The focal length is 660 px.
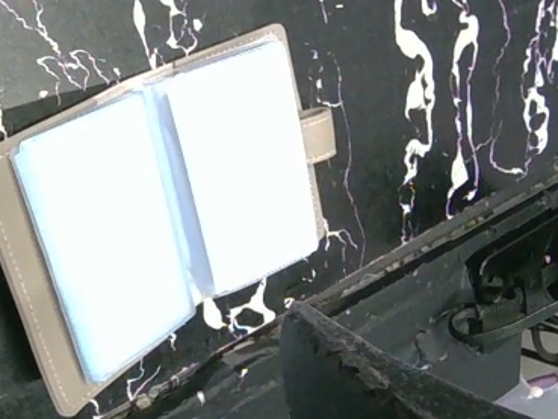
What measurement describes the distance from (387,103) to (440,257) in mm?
107

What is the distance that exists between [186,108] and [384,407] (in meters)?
0.182

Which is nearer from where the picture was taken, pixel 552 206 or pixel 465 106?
pixel 465 106

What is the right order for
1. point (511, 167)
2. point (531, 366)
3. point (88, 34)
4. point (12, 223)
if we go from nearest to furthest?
point (12, 223), point (88, 34), point (511, 167), point (531, 366)

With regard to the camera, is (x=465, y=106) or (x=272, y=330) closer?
(x=272, y=330)

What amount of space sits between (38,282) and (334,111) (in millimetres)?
170

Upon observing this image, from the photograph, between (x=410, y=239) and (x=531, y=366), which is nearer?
(x=410, y=239)

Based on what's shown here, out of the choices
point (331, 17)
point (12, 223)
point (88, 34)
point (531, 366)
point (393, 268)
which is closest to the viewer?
point (12, 223)

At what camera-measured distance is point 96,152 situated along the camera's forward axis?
22.8 centimetres

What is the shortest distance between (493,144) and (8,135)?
294 millimetres

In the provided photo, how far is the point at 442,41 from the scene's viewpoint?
36.9 centimetres

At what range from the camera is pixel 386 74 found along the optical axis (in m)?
0.345

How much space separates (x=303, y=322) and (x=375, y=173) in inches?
8.93

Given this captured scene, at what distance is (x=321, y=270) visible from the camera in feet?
1.122

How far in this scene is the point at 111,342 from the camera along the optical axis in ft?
0.785

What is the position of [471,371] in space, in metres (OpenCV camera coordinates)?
(0.120, 0.105, 0.452)

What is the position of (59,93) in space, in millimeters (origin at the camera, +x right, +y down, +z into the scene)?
(-80, -43, 231)

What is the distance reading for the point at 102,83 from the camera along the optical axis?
0.794 feet

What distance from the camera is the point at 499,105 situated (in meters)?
0.414

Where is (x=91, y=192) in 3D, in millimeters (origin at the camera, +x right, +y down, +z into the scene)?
(-67, -6, 228)

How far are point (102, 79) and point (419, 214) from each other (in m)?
0.208

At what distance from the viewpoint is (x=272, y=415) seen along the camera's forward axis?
1.131 ft

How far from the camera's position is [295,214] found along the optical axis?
0.973 ft
